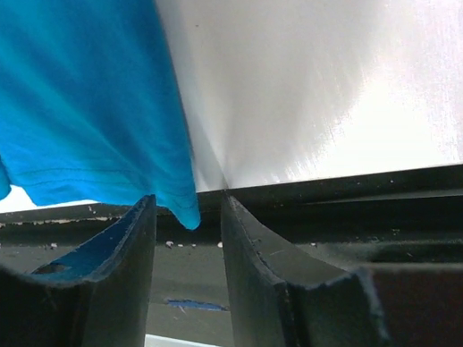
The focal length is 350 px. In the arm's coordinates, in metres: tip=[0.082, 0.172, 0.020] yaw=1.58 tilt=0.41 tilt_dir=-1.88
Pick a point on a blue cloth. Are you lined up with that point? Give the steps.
Blue cloth: at (38, 76)
Spot straight below the gripper: (192, 184)
Offset right in the picture ≈ -0.065 m
Offset up in the picture ≈ 0.045 m
Picture right, in the arm's axes = (cos(yaw), sin(yaw)) = (cos(1.58), sin(1.58)) = (-0.009, 1.000)
Picture up, in the arm's axes = (-sin(yaw), cos(yaw)) = (-1.000, -0.009)
Move = offset right × picture right + offset up × picture up = -0.065 × (-0.009, 1.000) + 0.045 × (-1.000, -0.009) = (-0.044, -0.065) m
New position = tip + move = (0.082, 0.172) + (-0.044, -0.065) = (0.038, 0.107) m
Length of the move = √((-0.044)² + (-0.065)²) = 0.078 m
Lined up (within 0.02 m)? 0.078 ≥ 0.02, so no
